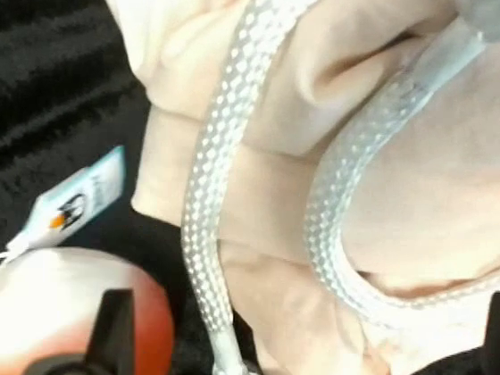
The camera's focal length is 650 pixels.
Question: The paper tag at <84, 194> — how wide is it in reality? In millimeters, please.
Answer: 20 mm

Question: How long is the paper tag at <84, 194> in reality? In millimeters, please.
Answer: 60 mm

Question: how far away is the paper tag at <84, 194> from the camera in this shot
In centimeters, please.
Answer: 27.1 cm

